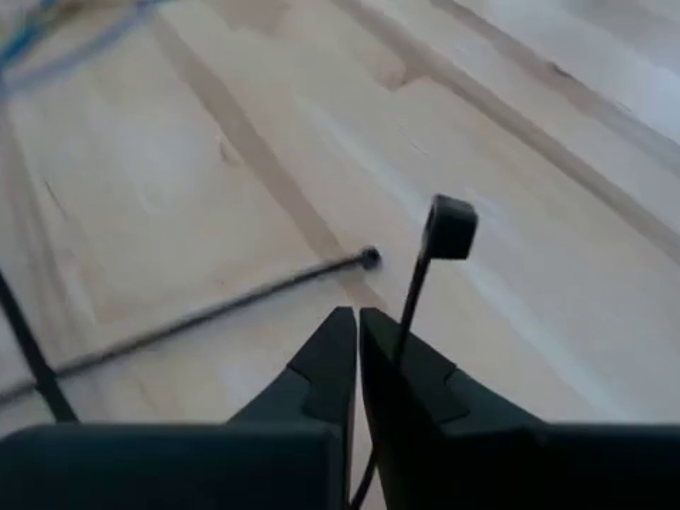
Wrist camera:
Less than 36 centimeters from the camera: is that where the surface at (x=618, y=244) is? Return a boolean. true
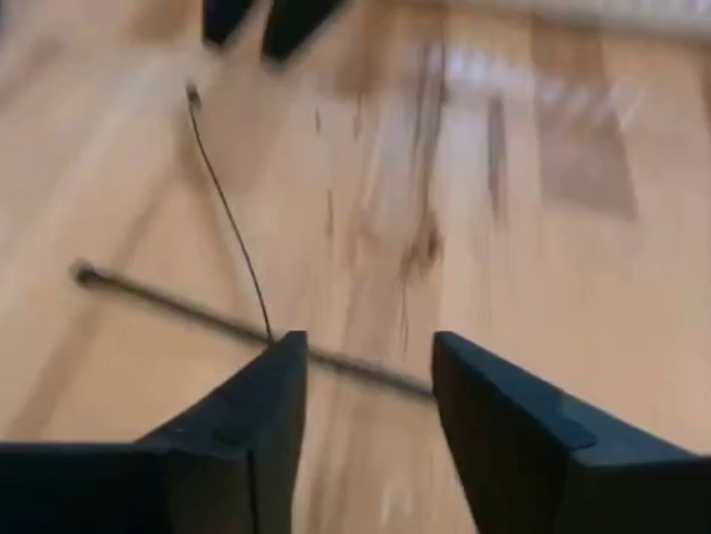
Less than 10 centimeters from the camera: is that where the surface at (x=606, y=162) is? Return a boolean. false
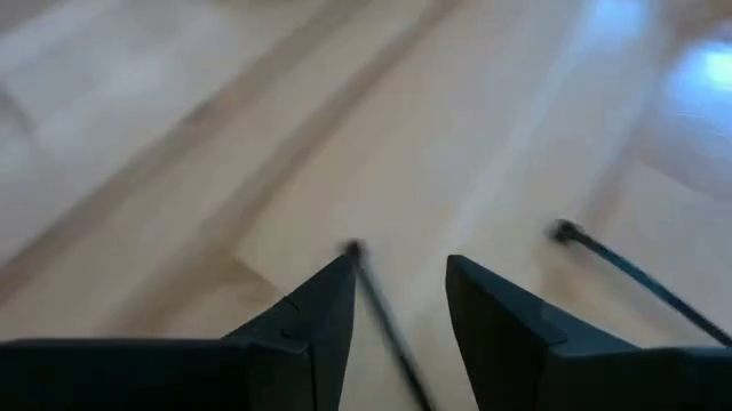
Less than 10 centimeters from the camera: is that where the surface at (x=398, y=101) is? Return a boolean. false
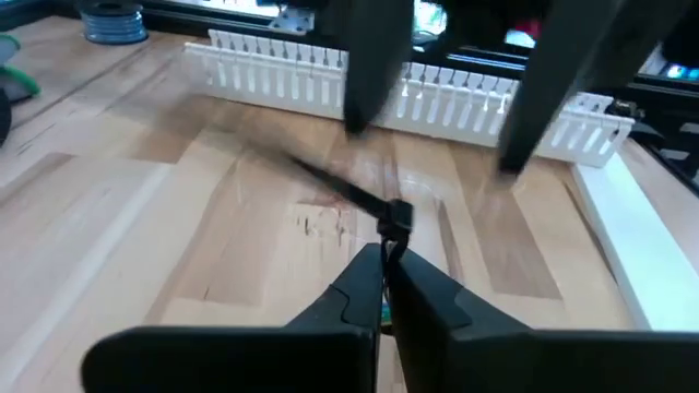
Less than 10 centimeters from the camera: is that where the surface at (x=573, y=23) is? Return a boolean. true
